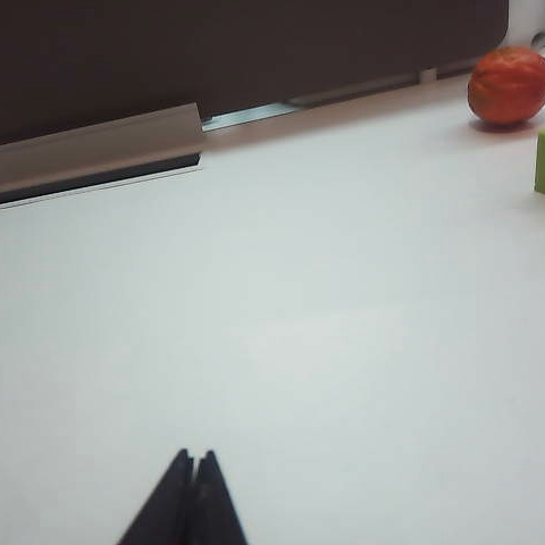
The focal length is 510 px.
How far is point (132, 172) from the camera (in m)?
0.697
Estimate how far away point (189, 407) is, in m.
0.309
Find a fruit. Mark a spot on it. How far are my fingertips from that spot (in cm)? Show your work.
Where the fingertips would meet: pixel (197, 471), depth ≈ 9.6 cm
Fruit: pixel (510, 84), depth ≈ 50.0 cm
Ahead = object depth − fingertip depth = 50.0 − 9.6 = 40.4 cm
Right of the fingertips ≈ 26.4 cm
Down from the fingertips ≈ -21.7 cm
Straight-line distance = √(ahead² + right² + down²) = √(40.4² + 26.4² + (-21.7)²) = 52.9 cm
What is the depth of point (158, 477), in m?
0.272
